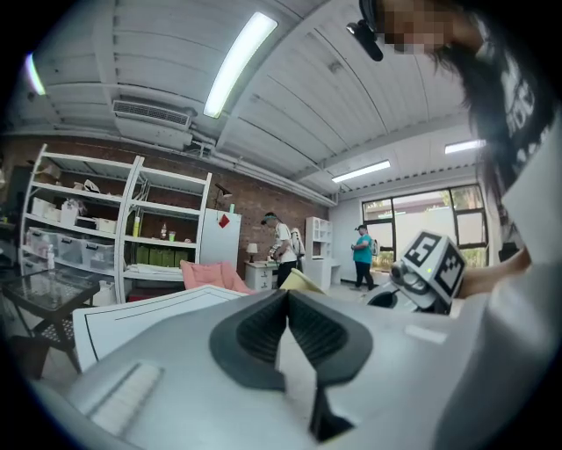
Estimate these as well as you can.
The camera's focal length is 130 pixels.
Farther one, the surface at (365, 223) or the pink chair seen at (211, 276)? The surface at (365, 223), it's more distant.
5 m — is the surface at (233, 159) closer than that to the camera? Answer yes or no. Yes.
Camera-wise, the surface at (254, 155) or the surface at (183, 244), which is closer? The nearer one is the surface at (183, 244).
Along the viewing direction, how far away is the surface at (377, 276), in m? Looks like 3.39 m.
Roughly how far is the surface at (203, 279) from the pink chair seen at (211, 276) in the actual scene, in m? Close to 0.12 m.
